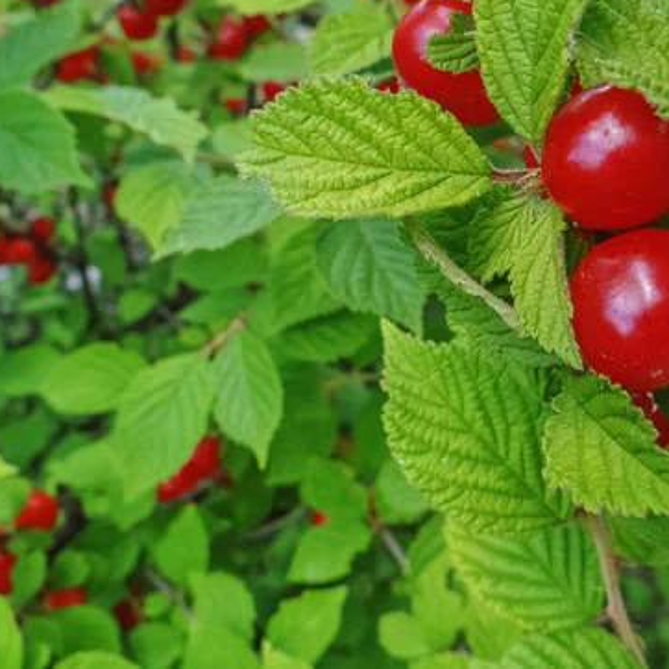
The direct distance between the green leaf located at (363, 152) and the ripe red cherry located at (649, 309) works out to 1 inch.
